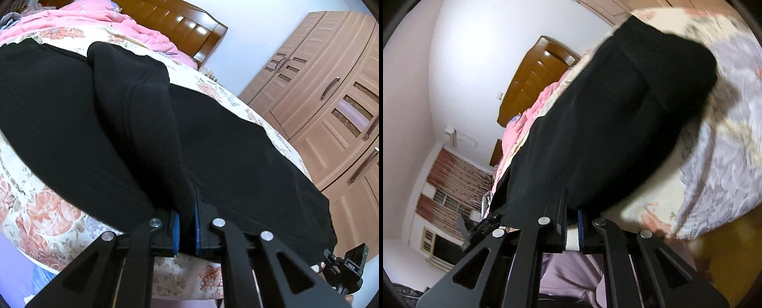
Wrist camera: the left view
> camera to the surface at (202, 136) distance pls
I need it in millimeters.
214 mm from the camera.
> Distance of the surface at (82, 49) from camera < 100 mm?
no
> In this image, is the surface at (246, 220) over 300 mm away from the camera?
no
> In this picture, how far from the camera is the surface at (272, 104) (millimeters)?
It's about 1095 mm away.
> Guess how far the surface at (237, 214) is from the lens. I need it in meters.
0.162 m from the camera.
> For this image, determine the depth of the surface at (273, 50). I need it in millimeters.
It's roughly 1342 mm from the lens.
